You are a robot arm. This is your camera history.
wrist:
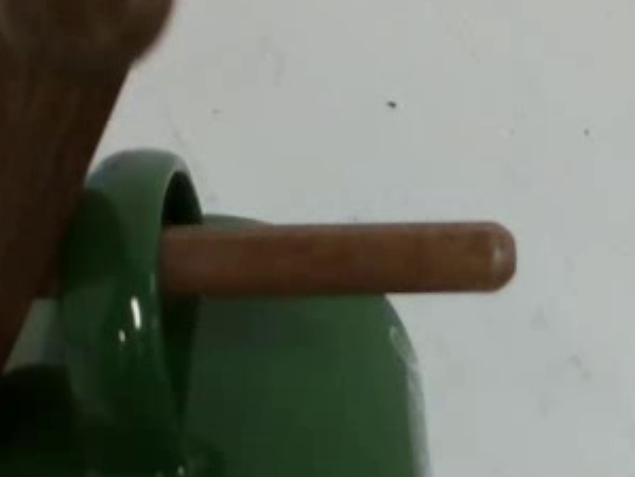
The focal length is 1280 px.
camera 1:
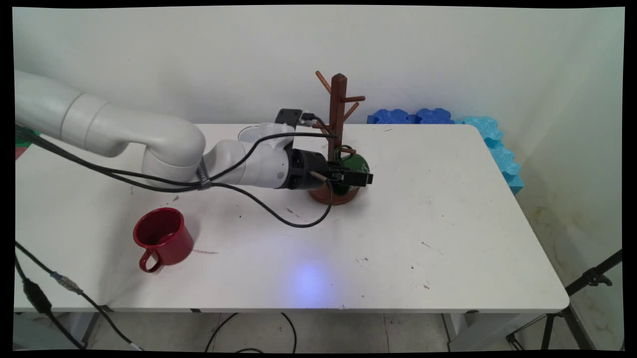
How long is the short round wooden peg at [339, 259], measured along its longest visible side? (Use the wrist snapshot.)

0.044 m

